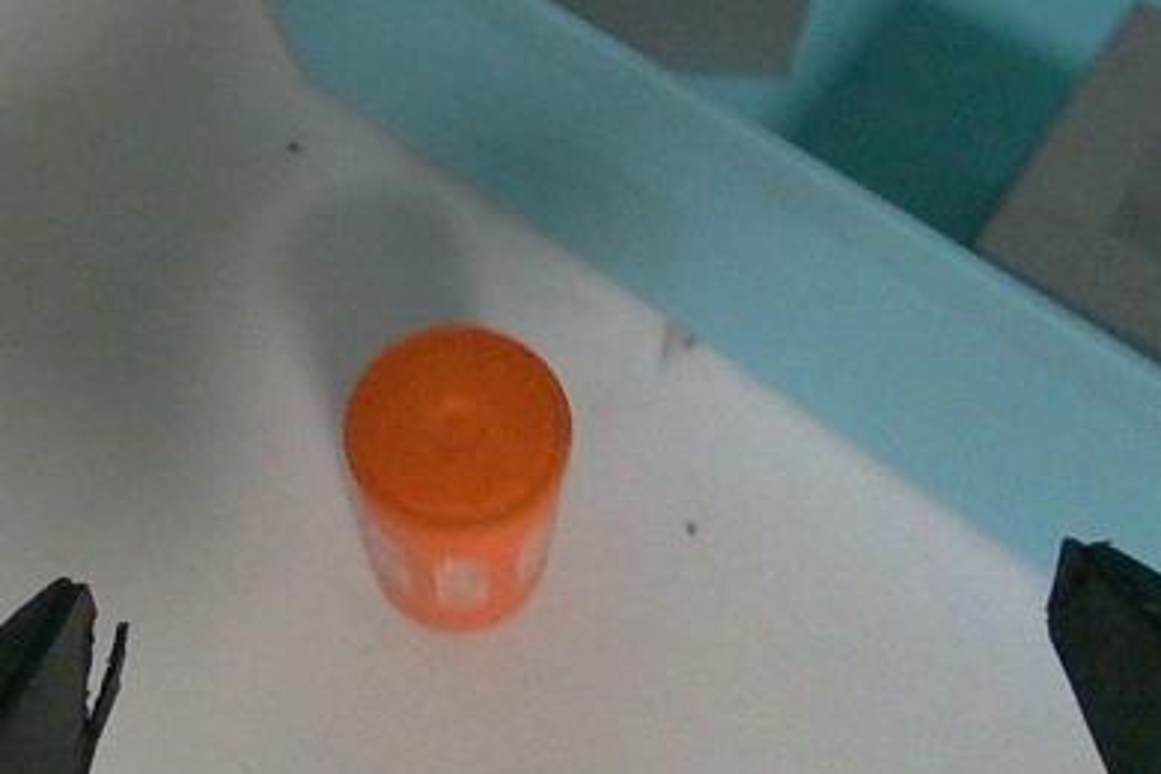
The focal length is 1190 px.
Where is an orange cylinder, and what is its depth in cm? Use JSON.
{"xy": [459, 421], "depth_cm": 23.9}
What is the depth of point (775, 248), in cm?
26.8
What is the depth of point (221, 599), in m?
0.305
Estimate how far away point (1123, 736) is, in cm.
9.2
